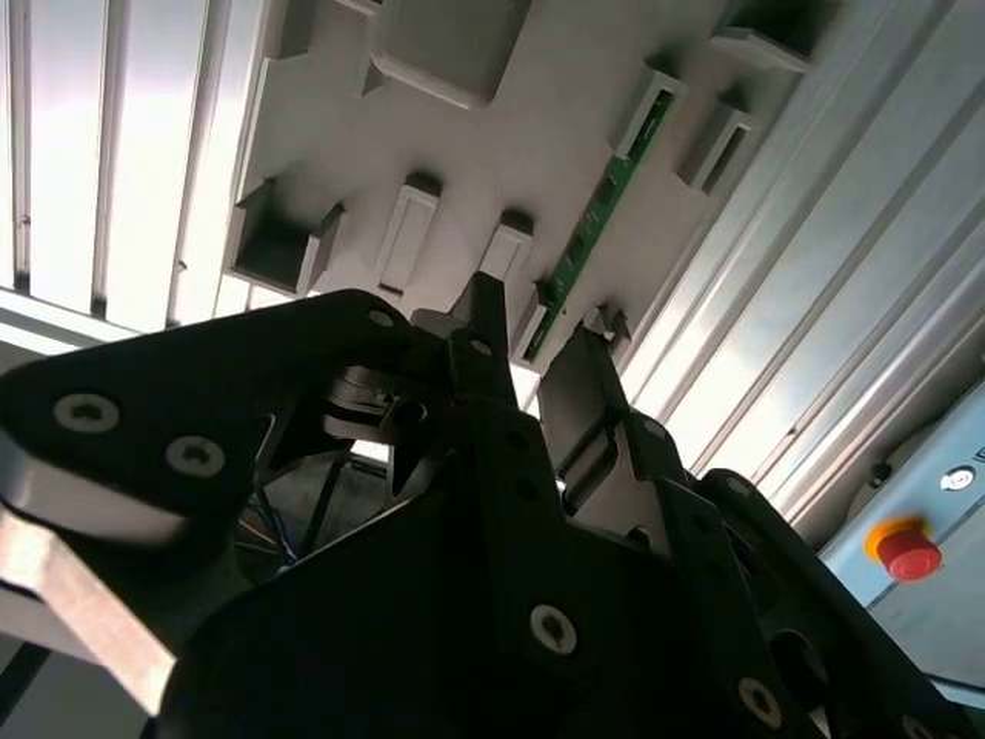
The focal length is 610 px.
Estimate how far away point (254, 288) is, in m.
0.324
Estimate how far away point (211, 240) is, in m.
0.310
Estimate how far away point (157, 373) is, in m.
0.079
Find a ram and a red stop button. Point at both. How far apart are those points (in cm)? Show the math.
Ram: at (604, 193), depth ≈ 27.4 cm
Red stop button: at (898, 548), depth ≈ 33.4 cm
Gap in the image plane ≈ 25.0 cm
Depth gap = 33.4 - 27.4 = 6.0 cm
Distance = √(gap in the image plane² + depth gap²) = √(25.0² + 6.0²) = 25.7 cm
